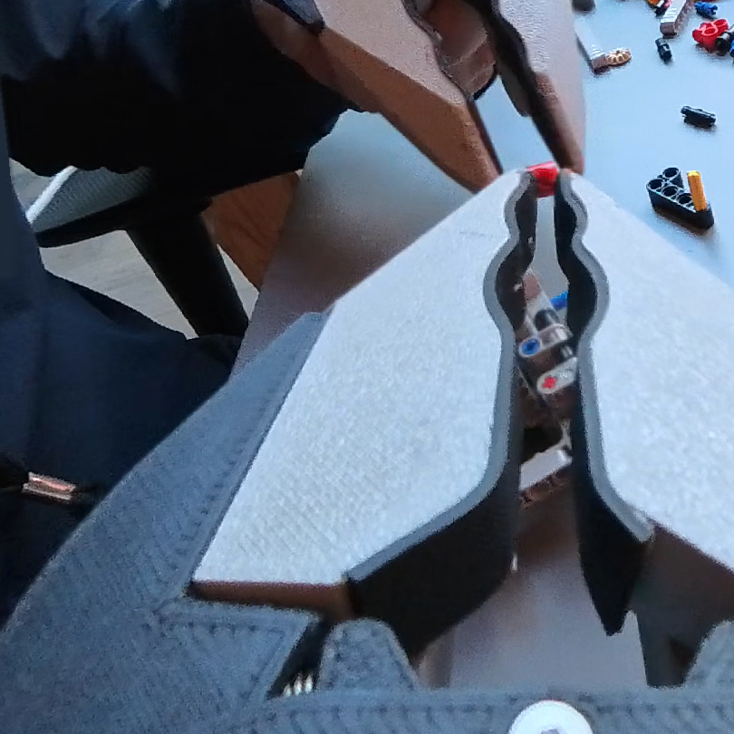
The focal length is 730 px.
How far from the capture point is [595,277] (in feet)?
0.320

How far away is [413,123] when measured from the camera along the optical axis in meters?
0.171

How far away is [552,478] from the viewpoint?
192mm

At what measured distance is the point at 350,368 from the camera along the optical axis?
0.300 feet

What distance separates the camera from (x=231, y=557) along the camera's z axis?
0.075 meters

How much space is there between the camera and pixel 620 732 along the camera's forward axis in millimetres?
53

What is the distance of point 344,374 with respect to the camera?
0.091 m
